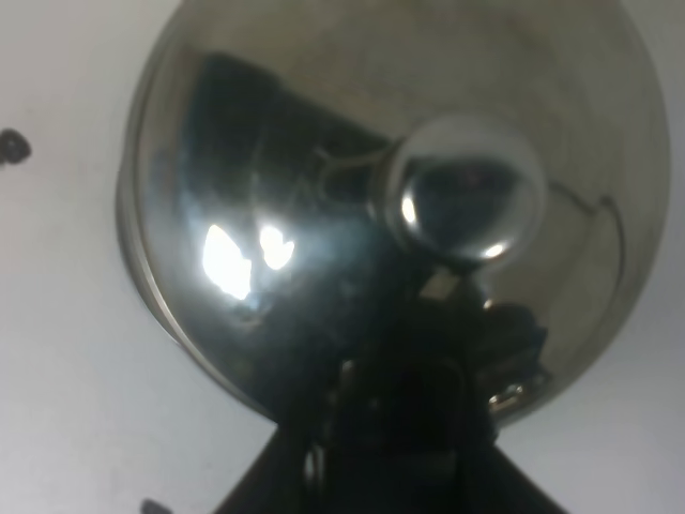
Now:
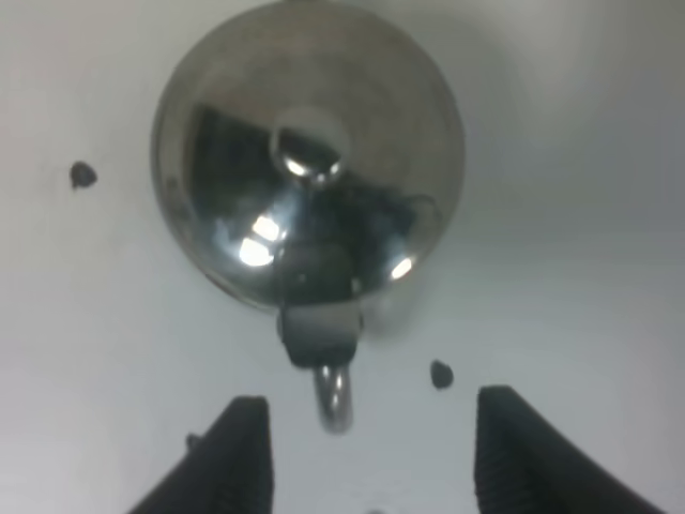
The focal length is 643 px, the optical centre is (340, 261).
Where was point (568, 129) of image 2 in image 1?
[668, 104]
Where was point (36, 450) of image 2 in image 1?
out of view
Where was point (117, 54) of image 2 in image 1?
out of view
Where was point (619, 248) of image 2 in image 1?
out of view
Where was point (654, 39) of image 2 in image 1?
out of view
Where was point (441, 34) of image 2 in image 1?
out of view
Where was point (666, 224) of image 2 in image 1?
out of view
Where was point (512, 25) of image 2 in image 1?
out of view
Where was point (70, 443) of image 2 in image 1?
out of view
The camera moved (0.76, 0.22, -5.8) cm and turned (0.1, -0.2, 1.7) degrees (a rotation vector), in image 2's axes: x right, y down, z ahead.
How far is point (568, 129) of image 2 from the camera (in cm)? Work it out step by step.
Match in image 1: (668, 104)
Lens distortion: small
Without the rotation = (668, 104) rotated by (-0.1, 0.2, -1.7) degrees = (666, 95)
Disparity in x = 666 - 568 = 98 px
Pixels from centre = 666 - 340 = 326 px
Depth = (focal length × move right - pixels from centre × move ahead) / disparity = (643 × 0.76 - 326 × (-5.8)) / 98 = (488.68 - (-1890.8)) / 98 = 2379.48 / 98 = 24.3 cm
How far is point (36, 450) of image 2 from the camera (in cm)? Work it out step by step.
Match in image 1: out of view, so can't triangulate
Depth by eye ≈ 22.9 cm
